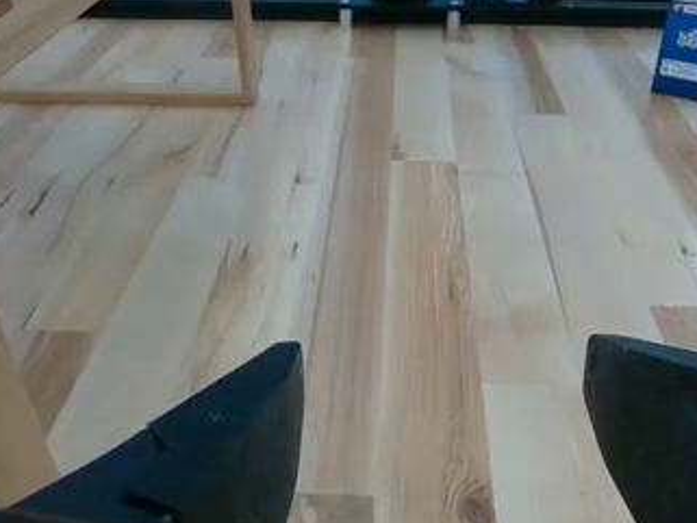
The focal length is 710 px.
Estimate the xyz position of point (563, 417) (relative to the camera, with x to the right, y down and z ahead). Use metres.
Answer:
(0.095, 0.069, 0.307)

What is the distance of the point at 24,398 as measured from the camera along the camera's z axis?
0.745ft

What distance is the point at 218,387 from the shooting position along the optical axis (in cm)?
8.8

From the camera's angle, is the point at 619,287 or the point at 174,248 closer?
the point at 619,287

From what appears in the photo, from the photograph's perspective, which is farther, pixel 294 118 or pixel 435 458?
pixel 294 118

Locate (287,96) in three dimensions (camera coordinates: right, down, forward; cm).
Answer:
(-5.3, -14.4, 61.5)

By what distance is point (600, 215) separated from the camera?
0.444 metres

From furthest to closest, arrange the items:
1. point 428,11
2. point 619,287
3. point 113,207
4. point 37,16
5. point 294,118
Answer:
1. point 428,11
2. point 294,118
3. point 113,207
4. point 619,287
5. point 37,16

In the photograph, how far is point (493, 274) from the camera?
39.6 centimetres

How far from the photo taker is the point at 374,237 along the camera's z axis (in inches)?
16.96

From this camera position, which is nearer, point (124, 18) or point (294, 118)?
point (294, 118)

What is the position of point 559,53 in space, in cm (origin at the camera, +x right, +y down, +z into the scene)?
(21.2, -20.9, 69.2)

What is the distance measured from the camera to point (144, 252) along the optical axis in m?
0.421

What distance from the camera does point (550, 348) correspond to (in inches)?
13.59

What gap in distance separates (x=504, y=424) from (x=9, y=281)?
0.279 m

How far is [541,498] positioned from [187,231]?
0.870ft

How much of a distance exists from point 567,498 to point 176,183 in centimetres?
33.2

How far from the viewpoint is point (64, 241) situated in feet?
1.417

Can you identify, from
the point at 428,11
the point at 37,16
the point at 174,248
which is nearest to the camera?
the point at 37,16

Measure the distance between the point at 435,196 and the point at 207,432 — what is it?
409mm

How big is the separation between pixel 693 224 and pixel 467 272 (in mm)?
157

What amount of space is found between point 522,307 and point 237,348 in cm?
15.0

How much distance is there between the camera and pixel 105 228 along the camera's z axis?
44.3 cm
